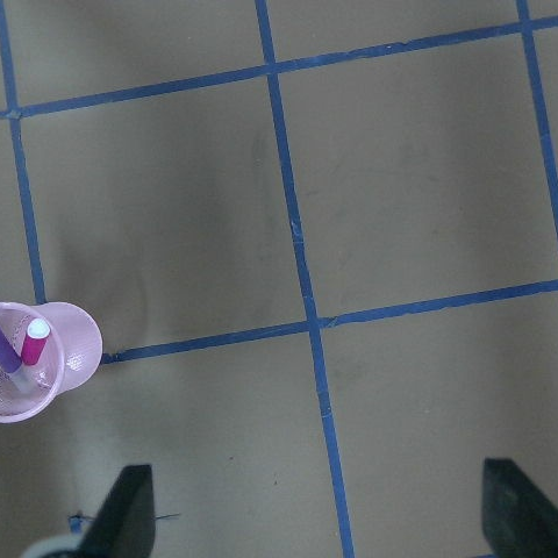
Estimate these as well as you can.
Lateral offset direction of the pink pen at pixel column 37, row 330 relative to the TCP: left or right? Reply in plain English. With the gripper as reference, the pink pen at pixel column 37, row 330 sits to the left.
Would moving the gripper 500 mm in its pointing direction leave it still before the pink pen at pixel column 37, row 330? no
